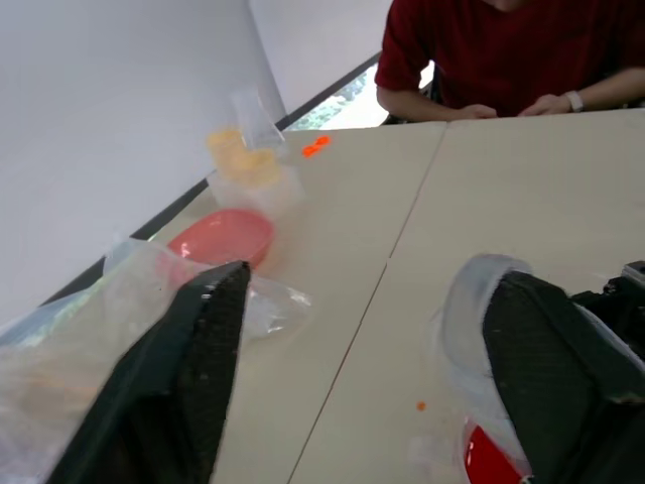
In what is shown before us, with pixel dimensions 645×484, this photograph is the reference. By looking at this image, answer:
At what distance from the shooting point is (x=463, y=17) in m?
0.83

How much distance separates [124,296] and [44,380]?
10.7cm

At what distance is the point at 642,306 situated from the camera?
0.595 feet

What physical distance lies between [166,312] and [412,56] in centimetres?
100.5

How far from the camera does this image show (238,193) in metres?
0.54

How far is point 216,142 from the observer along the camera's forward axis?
1.813 ft

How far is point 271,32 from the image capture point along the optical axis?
97.5 centimetres

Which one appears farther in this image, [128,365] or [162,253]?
[162,253]

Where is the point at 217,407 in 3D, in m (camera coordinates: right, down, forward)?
(-0.019, 0.030, 0.073)

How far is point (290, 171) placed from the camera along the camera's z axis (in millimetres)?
546

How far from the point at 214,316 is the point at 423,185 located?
0.50 m

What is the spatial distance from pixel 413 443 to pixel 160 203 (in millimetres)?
650

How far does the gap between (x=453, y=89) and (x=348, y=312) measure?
30.12 inches

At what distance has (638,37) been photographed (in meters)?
0.78

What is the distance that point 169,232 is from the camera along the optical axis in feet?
1.97

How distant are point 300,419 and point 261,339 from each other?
0.323 feet

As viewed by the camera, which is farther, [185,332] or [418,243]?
[418,243]

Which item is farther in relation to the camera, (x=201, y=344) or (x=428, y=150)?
(x=428, y=150)

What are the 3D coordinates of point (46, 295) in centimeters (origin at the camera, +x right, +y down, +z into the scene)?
(-42.5, 7.9, 60.6)

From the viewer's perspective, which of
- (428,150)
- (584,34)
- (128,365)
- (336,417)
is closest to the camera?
(128,365)

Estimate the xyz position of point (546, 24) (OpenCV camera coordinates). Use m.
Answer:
(0.451, -0.443, 0.787)

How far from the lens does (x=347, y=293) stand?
41.3cm

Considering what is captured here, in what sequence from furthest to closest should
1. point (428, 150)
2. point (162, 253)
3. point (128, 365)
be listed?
point (428, 150) → point (162, 253) → point (128, 365)
